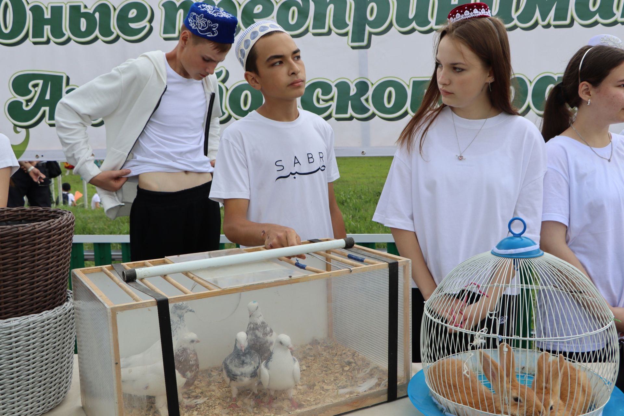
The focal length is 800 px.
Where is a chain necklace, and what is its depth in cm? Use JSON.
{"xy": [457, 138], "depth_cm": 227.7}
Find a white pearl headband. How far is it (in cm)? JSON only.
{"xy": [581, 63], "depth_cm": 242.7}
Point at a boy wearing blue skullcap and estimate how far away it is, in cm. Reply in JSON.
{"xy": [158, 137], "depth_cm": 305.3}
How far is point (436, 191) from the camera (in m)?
2.229
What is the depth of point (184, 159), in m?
3.068
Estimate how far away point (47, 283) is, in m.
1.910
